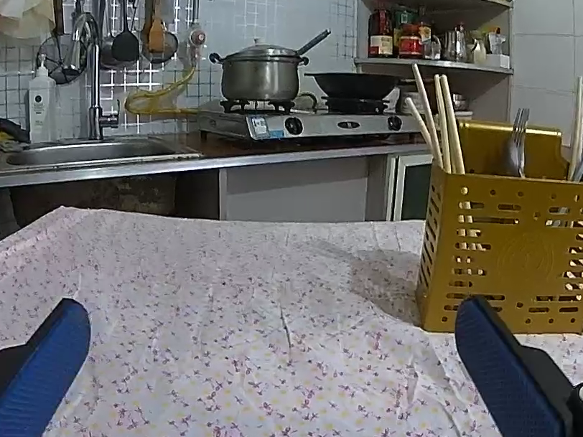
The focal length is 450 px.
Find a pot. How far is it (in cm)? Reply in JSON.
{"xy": [260, 72], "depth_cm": 130.9}
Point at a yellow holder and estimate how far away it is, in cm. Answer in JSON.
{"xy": [523, 243], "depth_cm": 29.8}
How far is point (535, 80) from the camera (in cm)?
172.6
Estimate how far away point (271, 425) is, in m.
0.22
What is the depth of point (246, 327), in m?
0.33
